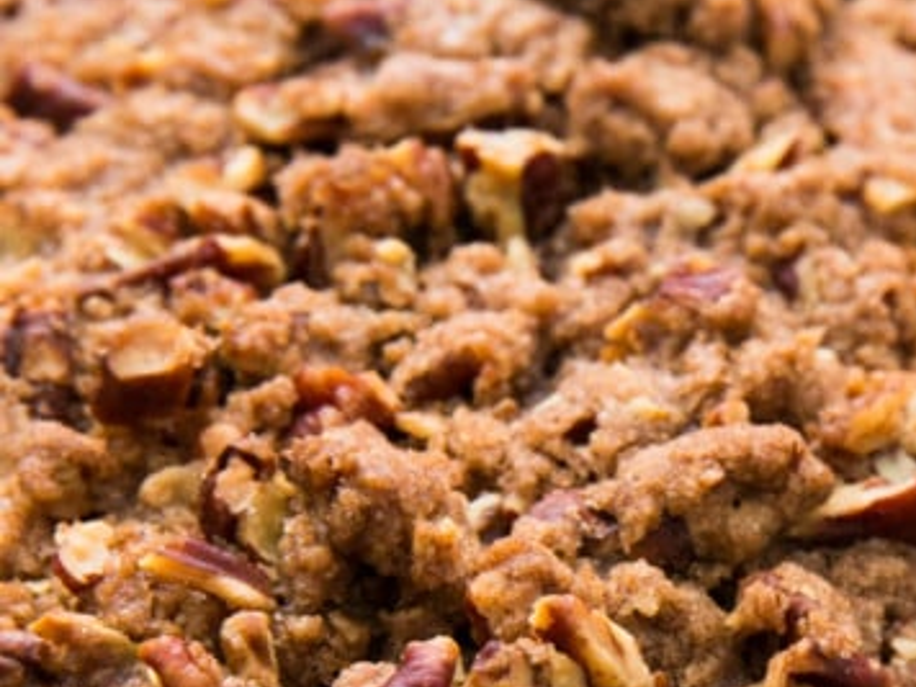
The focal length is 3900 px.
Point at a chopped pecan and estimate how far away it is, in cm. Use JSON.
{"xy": [204, 261], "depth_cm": 35.4}
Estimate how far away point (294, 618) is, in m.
0.332
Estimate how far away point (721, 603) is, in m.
0.339
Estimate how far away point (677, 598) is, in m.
0.334
